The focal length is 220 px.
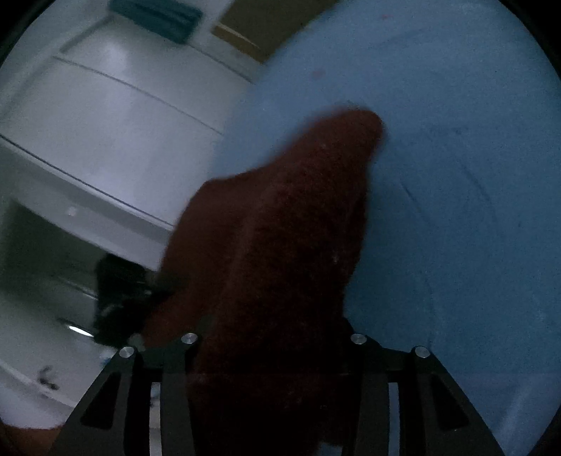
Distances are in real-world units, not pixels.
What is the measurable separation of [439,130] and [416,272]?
109 mm

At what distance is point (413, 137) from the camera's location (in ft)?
0.45

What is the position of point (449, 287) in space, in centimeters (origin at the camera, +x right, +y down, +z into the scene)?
(8.6, 2.9, 8.3)

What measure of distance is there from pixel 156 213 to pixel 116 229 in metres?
0.49

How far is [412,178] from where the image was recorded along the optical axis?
0.417 ft

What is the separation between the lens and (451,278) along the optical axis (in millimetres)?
84

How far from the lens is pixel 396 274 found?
111mm

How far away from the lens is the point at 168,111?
1167 mm

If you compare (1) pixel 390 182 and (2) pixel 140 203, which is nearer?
(1) pixel 390 182

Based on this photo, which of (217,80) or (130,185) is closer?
(130,185)

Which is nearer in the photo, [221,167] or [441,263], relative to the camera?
[441,263]

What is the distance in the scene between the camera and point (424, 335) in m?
0.08

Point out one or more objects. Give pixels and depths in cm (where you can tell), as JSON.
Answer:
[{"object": "blue sheet", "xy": [457, 174], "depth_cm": 10.0}, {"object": "white cabinet", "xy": [103, 121]}]

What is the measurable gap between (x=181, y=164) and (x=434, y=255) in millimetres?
1382

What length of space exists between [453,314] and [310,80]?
455 millimetres

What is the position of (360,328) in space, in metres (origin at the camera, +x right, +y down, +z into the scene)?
(0.047, 0.058, 0.112)

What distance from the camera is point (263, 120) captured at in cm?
46.3

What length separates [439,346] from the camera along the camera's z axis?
73 millimetres
